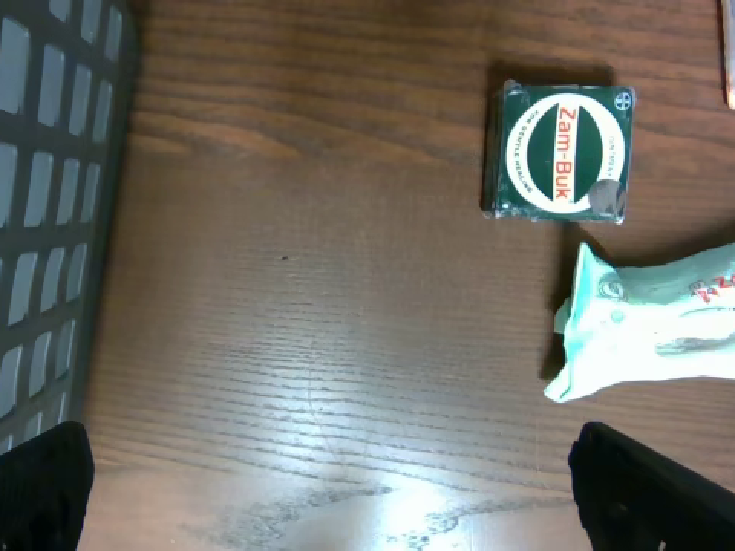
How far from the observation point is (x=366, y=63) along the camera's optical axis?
0.849 ft

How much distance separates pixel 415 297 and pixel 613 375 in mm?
102

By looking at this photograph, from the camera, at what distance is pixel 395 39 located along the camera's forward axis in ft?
0.846

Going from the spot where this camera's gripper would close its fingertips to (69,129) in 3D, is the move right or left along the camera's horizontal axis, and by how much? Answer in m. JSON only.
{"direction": "left", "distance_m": 0.112}

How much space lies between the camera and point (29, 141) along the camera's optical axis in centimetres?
16.3

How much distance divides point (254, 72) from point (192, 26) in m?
0.041

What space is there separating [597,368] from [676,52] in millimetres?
164

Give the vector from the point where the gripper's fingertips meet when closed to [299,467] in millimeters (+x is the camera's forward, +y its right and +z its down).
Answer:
(186, -30, 76)

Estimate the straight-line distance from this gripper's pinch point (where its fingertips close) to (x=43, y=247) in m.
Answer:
0.157

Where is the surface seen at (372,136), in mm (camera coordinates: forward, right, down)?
(263, 2, -73)

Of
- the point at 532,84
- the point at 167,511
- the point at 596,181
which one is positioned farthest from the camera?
the point at 167,511

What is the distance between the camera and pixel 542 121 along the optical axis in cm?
23.9

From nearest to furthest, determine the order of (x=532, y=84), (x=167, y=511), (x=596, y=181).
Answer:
(x=596, y=181), (x=532, y=84), (x=167, y=511)

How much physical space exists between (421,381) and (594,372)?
0.281 ft

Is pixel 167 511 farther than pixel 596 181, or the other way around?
pixel 167 511

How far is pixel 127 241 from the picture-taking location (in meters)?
0.265

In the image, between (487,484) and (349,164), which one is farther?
(487,484)

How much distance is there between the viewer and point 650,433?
0.931 feet

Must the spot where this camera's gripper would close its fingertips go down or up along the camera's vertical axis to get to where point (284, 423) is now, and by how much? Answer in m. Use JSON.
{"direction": "down", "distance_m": 0.050}

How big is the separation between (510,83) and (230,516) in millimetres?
278

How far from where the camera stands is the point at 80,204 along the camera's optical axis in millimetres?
215

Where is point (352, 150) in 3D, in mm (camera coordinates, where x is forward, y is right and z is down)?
(263, -8, -66)

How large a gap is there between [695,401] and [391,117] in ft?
0.738

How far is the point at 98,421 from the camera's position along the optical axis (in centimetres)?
27.6

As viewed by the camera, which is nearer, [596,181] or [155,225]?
[596,181]

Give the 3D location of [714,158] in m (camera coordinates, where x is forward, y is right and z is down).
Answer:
(0.268, 0.177, -0.060)

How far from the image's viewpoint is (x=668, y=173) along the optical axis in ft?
0.880
